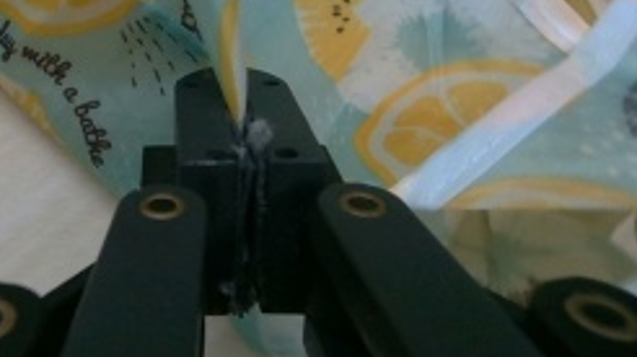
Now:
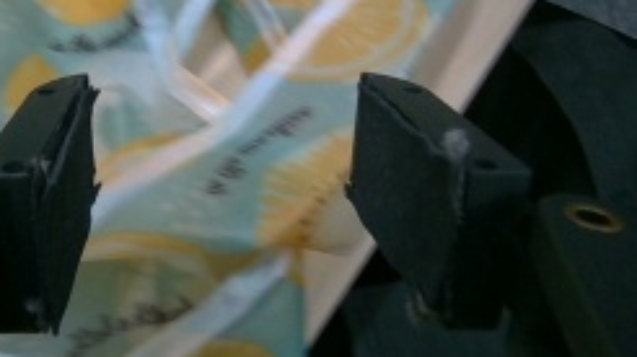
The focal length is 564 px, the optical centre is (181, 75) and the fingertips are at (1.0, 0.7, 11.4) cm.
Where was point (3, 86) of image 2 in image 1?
out of view
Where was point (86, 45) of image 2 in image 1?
out of view
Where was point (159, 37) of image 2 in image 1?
out of view
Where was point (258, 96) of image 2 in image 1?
[633, 27]
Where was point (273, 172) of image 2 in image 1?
out of view
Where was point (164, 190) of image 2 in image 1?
[567, 128]
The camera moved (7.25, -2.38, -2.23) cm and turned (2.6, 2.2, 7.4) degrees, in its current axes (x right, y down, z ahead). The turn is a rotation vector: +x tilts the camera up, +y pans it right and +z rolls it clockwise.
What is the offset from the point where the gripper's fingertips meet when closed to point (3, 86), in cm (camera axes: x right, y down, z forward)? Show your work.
Same point in image 1: out of view, so can't triangulate
Estimated depth ≈ 16.3 cm
Right of the camera = (x - centre x) · depth / focal length = (3 - 181) · 16.3 / 564 = -5.1 cm
Down from the camera = (y - centre y) · depth / focal length = (86 - 75) · 16.3 / 564 = 0.3 cm
From the fingertips = (right, down, depth) - fingertips = (-5.1, 0.3, 16.3) - (1.0, 0.7, 11.4) = (-6.1, -0.4, 4.9) cm
Between the fingers? no
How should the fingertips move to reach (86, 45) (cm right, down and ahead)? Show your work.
Same point in image 1: out of view, so can't triangulate
Estimated depth ≈ 17.1 cm
Right of the camera = (x - centre x) · depth / focal length = (86 - 181) · 17.1 / 564 = -2.9 cm
Down from the camera = (y - centre y) · depth / focal length = (45 - 75) · 17.1 / 564 = -0.9 cm
From the fingertips = (right, down, depth) - fingertips = (-2.9, -0.9, 17.1) - (1.0, 0.7, 11.4) = (-3.9, -1.6, 5.7) cm
Between the fingers? no
